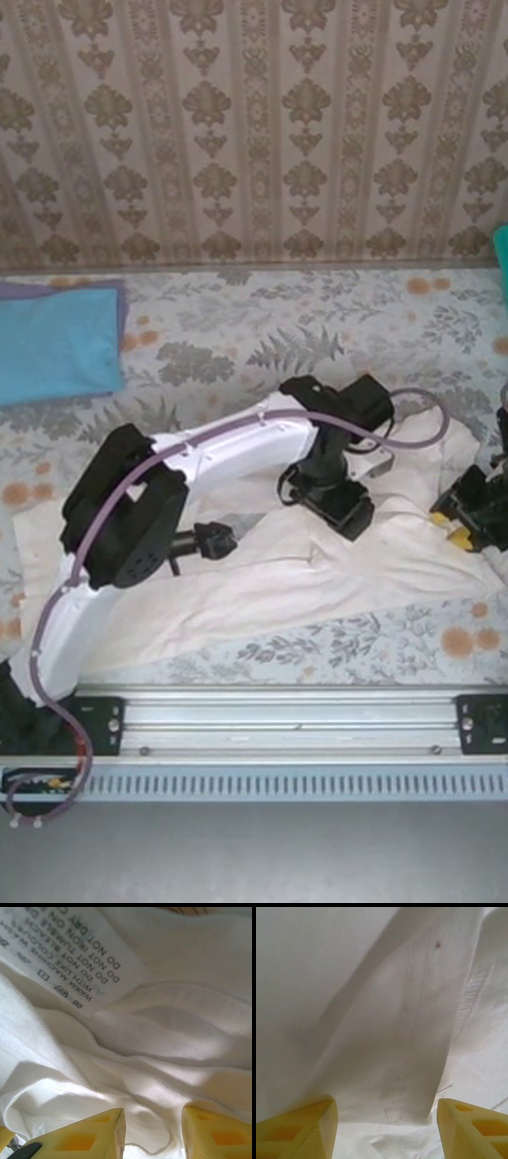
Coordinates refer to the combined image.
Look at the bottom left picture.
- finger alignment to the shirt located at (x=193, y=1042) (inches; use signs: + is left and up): (-0.5, +1.5)
